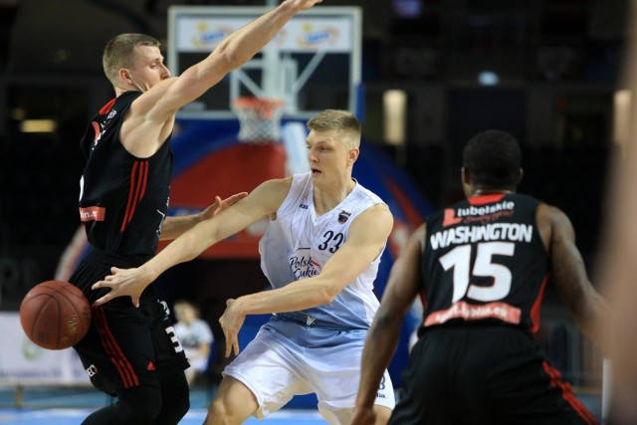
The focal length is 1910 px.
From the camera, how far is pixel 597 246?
40.5 metres

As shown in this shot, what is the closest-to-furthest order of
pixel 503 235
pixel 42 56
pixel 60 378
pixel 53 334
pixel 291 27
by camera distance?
pixel 503 235, pixel 53 334, pixel 60 378, pixel 291 27, pixel 42 56

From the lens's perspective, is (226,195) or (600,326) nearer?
(600,326)

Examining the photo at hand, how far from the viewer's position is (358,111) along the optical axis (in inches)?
1114

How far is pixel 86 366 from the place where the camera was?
31.2 ft

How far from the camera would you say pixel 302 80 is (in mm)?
29891

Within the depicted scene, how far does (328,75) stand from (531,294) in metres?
23.0

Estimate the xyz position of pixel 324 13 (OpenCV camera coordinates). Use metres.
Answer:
(0.10, -3.02, 28.98)

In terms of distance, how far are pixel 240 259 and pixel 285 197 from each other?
27.5m

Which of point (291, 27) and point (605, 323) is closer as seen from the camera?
point (605, 323)

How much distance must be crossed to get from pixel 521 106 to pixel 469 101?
127 centimetres

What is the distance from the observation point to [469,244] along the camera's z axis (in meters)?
6.93

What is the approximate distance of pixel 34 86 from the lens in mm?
44375

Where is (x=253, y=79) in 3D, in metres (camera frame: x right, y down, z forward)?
(-1.04, -2.14, 30.61)

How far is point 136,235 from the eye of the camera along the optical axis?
9383 mm

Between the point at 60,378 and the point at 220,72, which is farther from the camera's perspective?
the point at 60,378

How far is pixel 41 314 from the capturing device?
8969 millimetres

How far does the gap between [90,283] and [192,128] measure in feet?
63.2

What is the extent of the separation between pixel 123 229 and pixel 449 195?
107ft

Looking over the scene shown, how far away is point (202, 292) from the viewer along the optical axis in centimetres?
3750

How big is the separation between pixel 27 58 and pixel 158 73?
35078 millimetres

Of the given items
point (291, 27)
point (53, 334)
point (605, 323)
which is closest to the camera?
point (605, 323)

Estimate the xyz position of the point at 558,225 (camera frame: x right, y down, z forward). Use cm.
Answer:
(87, 5, 693)
